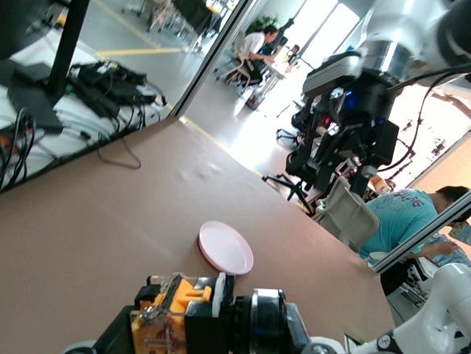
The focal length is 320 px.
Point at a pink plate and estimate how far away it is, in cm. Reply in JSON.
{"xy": [222, 244], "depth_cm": 94.3}
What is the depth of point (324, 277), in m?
1.192
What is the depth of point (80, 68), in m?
1.134
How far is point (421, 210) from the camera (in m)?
2.007
